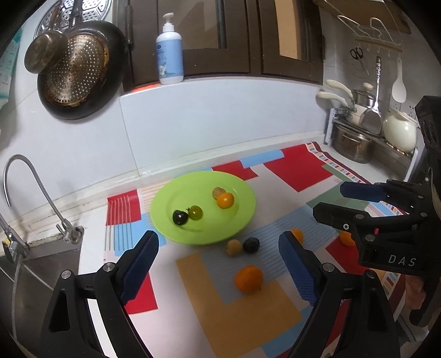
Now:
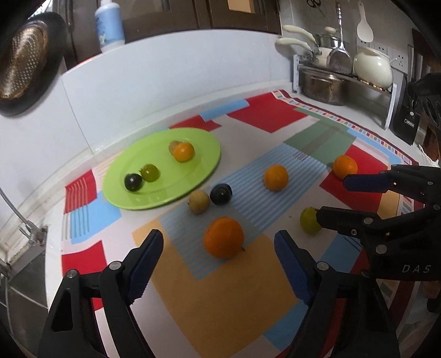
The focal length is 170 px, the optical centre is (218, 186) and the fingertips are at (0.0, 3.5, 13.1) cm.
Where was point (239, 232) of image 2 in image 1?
[262, 279]
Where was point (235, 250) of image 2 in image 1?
[256, 289]
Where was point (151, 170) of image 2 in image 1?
[197, 211]
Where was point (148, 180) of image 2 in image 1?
[193, 218]
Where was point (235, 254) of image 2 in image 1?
[255, 291]
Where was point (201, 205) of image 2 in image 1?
[236, 252]
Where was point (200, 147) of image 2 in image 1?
[239, 197]
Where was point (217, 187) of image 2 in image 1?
[249, 240]
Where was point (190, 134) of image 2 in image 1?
[231, 183]
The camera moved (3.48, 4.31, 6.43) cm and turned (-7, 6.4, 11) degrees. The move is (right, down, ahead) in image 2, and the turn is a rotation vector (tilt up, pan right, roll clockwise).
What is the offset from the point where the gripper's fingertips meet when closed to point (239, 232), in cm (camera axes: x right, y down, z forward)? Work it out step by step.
In image 1: (262, 279)
Lens distortion: too large to triangulate
Estimated depth ≈ 14.8 cm
Right of the camera = (x − centre x) × depth / focal length = (239 − 218) × 14.8 / 170 = 1.8 cm
Down from the camera = (y − centre y) × depth / focal length = (232 − 186) × 14.8 / 170 = 4.0 cm
From the fingertips = (right, down, depth) − fingertips = (1.8, 4.0, 14.8) − (0.0, 3.5, 13.1) = (1.8, 0.5, 1.7) cm
Between the fingers? maybe
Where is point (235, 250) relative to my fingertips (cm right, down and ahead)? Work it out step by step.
In image 1: (256, 289)
Lens distortion: too large to triangulate
Estimated depth ≈ 14.3 cm
Right of the camera ≈ 1.5 cm
Down from the camera ≈ 5.6 cm
From the fingertips = (right, down, depth) − fingertips = (1.5, 5.6, 14.3) − (0.0, 3.5, 13.1) = (1.5, 2.1, 1.2) cm
Between the fingers? no
